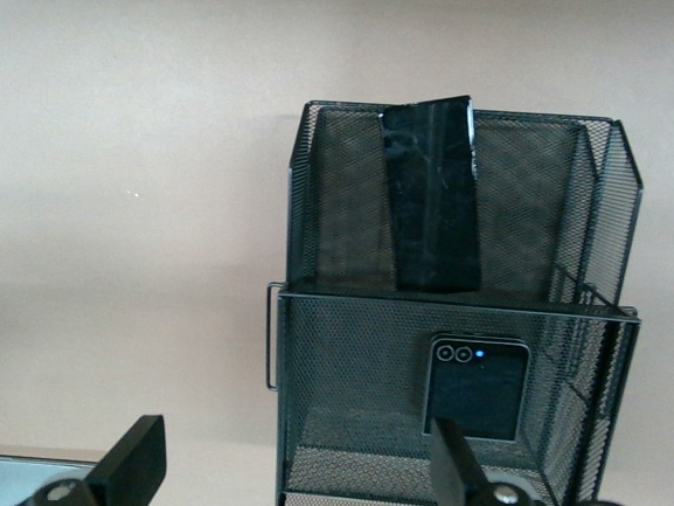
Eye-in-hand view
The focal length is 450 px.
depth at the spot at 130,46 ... 43.2 cm
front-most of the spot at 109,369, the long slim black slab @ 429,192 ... The long slim black slab @ 429,192
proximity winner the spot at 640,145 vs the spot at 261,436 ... The spot at 640,145
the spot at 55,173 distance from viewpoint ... 46.7 cm
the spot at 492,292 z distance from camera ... 45.7 cm
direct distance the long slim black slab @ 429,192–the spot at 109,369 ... 41.4 cm
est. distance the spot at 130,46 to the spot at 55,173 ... 15.4 cm
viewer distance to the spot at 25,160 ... 46.6 cm
